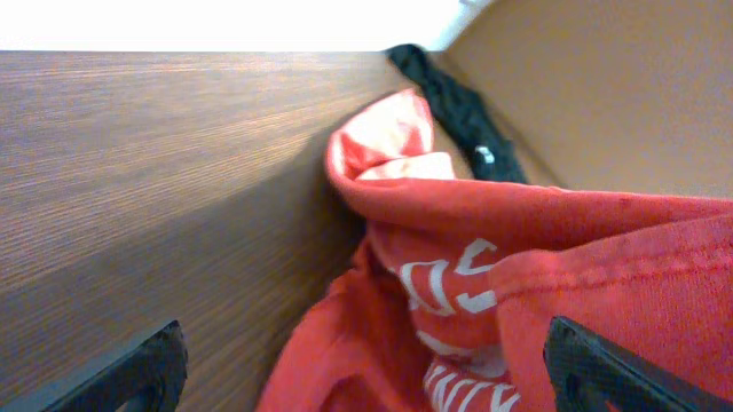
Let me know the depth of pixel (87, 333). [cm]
About 17.5 cm
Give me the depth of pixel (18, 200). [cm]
About 18.9 cm
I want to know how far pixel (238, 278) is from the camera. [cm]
About 24.0 cm
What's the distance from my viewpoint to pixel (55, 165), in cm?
About 21.0 cm
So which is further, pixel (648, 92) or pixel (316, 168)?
Pixel (648, 92)
